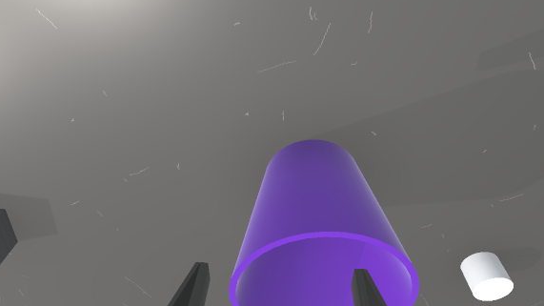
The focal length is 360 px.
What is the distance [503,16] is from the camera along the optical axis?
0.167 meters

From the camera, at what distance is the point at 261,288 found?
0.608 ft

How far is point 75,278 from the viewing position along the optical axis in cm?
29.0

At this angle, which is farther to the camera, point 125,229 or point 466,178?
point 125,229

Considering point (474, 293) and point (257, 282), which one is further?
point (474, 293)

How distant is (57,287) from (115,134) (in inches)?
6.65

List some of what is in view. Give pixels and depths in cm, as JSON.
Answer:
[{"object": "cup", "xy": [316, 268], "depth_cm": 20.8}, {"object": "cylinder", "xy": [486, 276], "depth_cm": 24.5}]

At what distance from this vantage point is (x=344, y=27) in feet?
0.566

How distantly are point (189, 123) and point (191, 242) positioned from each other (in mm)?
100

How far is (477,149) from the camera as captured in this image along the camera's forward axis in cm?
20.9

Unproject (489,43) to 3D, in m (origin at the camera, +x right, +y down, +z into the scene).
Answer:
(0.105, -0.053, 0.174)

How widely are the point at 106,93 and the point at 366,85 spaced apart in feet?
0.452

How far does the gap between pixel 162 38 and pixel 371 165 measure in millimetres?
135

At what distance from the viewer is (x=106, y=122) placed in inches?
8.13

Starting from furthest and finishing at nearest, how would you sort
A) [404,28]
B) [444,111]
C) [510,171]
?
[510,171]
[444,111]
[404,28]

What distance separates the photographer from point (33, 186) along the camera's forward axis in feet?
0.771

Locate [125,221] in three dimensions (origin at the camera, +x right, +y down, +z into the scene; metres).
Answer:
(-0.101, 0.047, 0.251)

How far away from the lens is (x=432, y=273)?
275 millimetres
